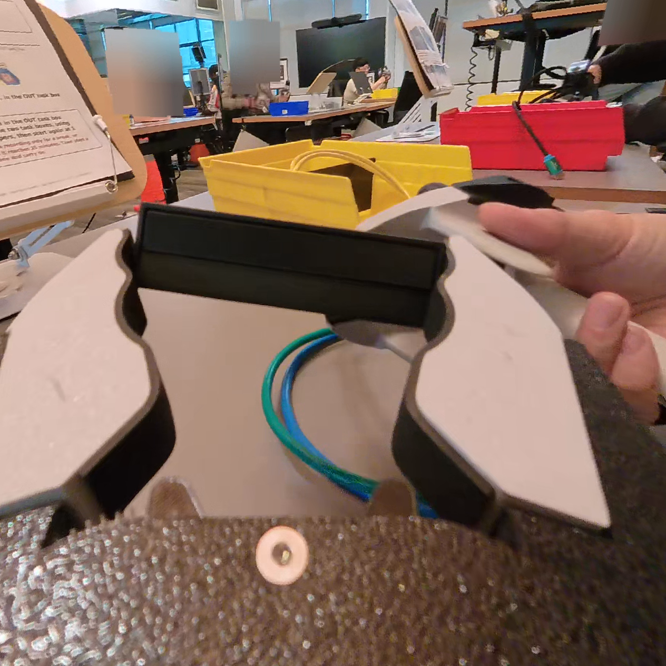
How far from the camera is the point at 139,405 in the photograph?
70 mm

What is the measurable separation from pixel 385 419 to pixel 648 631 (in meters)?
0.207

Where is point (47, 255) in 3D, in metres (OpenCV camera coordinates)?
(-0.378, -0.104, 0.508)

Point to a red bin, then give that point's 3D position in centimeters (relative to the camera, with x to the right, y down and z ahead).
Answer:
[573,138], at (39.8, -33.5, 72.2)

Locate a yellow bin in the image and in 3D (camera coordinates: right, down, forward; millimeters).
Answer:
(272,191), at (-72, -164, 457)

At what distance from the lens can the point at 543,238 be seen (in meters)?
0.178

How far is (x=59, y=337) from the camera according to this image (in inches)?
3.12

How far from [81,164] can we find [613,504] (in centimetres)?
46.3

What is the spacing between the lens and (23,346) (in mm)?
77

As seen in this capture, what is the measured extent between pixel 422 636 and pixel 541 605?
0.014m

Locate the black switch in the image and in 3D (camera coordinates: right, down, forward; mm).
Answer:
(286, 274), at (-13, -17, 113)

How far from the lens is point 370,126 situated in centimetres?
406.7

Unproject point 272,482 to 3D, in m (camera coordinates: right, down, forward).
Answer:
(-0.033, 0.072, 0.225)

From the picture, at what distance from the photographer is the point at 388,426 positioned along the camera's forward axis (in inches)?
10.16

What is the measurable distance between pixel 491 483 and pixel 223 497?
0.178 meters

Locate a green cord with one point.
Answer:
(272, 377)

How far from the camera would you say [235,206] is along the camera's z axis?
0.524 m

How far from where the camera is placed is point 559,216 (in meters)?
0.181
